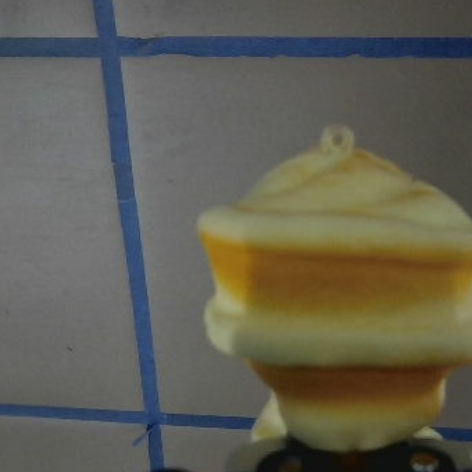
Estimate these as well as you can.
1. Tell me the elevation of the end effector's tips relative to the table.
18.8 cm
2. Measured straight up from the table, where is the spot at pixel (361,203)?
17.5 cm
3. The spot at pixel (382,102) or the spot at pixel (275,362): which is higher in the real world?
The spot at pixel (275,362)
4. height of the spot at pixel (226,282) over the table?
19.2 cm
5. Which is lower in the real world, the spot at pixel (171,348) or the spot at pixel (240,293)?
The spot at pixel (171,348)
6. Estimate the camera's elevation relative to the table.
31.3 cm
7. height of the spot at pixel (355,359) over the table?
20.1 cm
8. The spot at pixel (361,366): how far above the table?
20.1 cm
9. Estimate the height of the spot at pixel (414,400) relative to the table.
19.9 cm
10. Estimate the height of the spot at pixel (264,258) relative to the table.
19.4 cm
